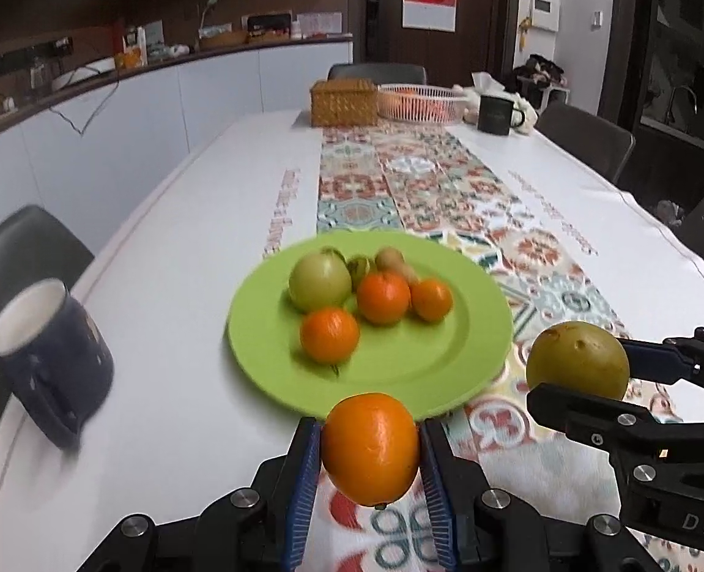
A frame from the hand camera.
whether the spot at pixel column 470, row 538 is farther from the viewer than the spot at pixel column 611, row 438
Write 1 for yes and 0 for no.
0
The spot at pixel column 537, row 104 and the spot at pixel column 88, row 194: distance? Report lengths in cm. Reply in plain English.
My estimate is 215.3 cm.
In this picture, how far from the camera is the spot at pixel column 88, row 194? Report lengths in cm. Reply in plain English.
Somewhere near 96.0 cm.
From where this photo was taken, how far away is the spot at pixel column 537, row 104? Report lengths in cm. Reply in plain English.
The camera is 176.8 cm from the spot at pixel column 537, row 104.
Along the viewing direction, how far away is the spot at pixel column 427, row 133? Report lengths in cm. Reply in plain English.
Depth: 79.8 cm.
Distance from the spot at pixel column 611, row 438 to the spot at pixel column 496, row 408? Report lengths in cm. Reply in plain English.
It comes to 13.3 cm.
